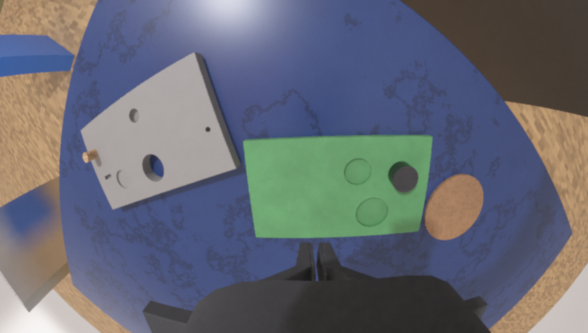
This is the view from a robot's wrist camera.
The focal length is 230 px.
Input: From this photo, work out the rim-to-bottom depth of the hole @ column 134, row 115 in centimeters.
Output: about 0.7 cm
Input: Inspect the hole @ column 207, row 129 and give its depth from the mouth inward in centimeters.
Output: about 0.7 cm
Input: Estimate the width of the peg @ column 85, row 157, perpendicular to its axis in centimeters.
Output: about 1.3 cm
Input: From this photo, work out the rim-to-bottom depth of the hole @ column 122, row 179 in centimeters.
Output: about 0.3 cm
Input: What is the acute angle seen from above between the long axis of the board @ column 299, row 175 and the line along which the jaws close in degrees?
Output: about 5°
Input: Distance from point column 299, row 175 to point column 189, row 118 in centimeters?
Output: about 12.2 cm
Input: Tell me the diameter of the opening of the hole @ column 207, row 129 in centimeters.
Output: about 0.5 cm
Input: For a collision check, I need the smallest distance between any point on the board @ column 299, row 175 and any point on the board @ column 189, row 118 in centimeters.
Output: about 0.8 cm
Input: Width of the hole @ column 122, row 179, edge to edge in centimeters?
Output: about 2.5 cm
